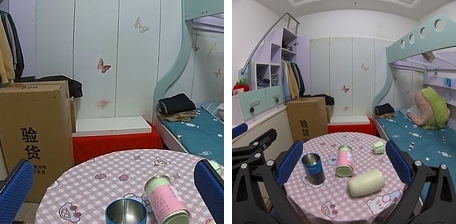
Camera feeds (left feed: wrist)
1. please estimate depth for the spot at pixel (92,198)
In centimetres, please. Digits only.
46.8
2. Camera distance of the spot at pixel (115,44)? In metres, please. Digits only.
1.761
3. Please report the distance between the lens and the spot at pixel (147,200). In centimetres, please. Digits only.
45.8
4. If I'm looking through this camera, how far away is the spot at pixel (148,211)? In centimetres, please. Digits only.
42.1
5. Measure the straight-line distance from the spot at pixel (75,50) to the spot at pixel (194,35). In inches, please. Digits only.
46.3
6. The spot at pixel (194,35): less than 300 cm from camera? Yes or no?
yes
